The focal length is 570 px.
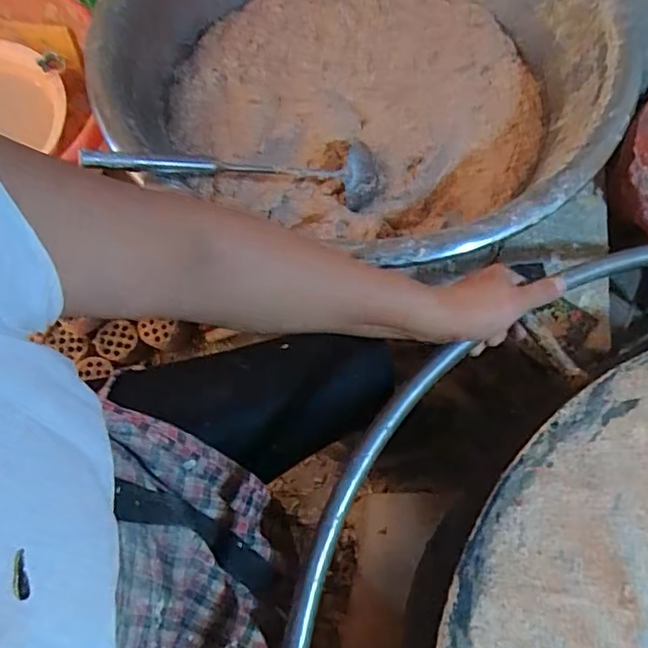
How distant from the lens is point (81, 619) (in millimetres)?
275

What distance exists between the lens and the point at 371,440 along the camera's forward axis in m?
0.463

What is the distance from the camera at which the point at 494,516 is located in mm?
416

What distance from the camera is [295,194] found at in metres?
0.740

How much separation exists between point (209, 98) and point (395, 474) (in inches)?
32.48

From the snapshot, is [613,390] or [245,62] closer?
[613,390]

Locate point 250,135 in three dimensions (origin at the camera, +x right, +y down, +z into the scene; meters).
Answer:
(-0.094, -0.243, 0.738)

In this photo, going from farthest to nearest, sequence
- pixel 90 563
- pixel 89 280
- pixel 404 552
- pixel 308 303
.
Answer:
1. pixel 404 552
2. pixel 308 303
3. pixel 89 280
4. pixel 90 563

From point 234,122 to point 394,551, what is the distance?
0.897 metres

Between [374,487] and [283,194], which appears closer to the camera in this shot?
[283,194]

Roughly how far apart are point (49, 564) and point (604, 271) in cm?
48.6

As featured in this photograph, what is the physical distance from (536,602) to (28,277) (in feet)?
1.241

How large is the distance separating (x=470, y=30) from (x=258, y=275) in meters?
0.603

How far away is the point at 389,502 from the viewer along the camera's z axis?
3.971ft

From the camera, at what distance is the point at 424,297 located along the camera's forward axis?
453mm

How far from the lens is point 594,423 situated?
0.439 metres

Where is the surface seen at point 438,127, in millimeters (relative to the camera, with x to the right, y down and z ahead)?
(150, -257, 748)

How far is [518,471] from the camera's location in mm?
428

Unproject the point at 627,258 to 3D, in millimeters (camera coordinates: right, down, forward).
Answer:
(280, -60, 528)

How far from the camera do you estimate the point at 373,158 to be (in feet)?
2.434

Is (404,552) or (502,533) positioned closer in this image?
(502,533)

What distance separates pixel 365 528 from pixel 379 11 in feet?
3.175

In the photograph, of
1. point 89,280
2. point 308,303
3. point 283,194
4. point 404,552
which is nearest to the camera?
point 89,280
